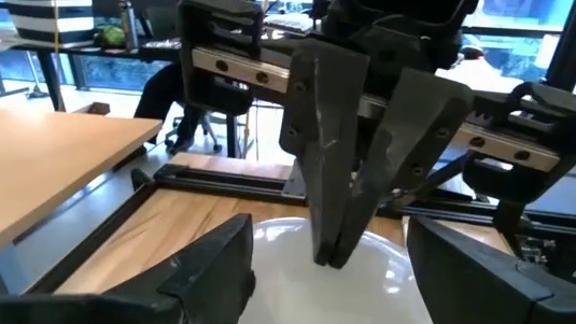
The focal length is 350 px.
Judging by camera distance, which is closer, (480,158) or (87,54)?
(480,158)

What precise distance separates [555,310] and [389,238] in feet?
2.003

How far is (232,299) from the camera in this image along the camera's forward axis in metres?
0.084

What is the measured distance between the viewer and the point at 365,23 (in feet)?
0.551

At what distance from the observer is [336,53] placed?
0.500ft

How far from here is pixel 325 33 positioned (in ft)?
0.556

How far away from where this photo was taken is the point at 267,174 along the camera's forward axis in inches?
31.12

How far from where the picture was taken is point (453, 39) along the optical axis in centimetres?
16.4

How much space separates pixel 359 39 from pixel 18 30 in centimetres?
226.3

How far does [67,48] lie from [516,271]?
2.137 meters

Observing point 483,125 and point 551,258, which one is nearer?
point 483,125

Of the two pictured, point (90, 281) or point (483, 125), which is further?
point (90, 281)

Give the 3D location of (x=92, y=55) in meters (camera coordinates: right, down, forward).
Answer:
(-0.989, -0.538, 1.774)

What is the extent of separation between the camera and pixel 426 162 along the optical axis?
14.0cm

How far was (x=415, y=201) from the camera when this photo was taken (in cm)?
71.4

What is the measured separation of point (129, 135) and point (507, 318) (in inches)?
35.01

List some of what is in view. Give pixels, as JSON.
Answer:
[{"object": "globe", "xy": [301, 270]}]

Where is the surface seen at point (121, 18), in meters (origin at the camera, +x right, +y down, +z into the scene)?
(-0.826, -0.708, 1.742)
